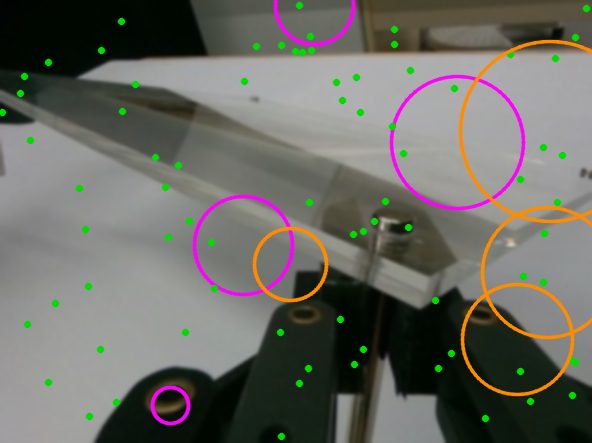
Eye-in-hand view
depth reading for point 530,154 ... 26 centimeters
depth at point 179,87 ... 53 centimeters
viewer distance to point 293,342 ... 6 centimeters
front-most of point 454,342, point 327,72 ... Point 454,342
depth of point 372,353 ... 8 centimeters
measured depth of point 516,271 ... 20 centimeters
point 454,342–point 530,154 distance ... 25 centimeters
